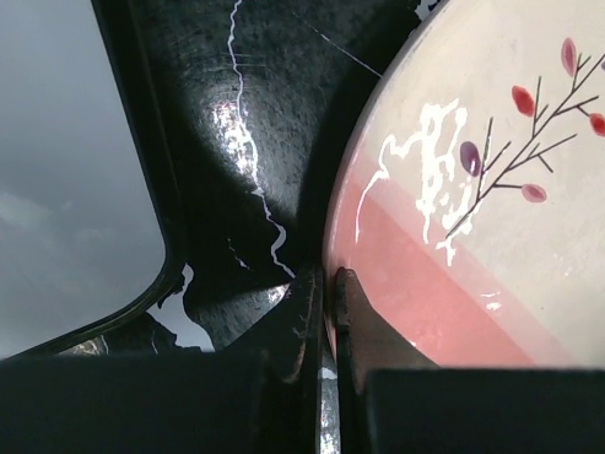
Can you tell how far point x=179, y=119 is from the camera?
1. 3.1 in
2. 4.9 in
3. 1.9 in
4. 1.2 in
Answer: 2. 4.9 in
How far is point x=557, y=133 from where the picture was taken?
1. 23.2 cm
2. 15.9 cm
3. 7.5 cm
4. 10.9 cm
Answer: 2. 15.9 cm
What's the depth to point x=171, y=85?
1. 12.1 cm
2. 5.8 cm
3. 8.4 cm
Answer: 1. 12.1 cm
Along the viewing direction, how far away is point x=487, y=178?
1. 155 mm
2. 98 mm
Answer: 1. 155 mm
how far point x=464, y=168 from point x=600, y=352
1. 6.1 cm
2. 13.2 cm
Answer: 2. 13.2 cm
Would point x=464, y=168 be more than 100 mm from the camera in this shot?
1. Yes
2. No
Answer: 1. Yes
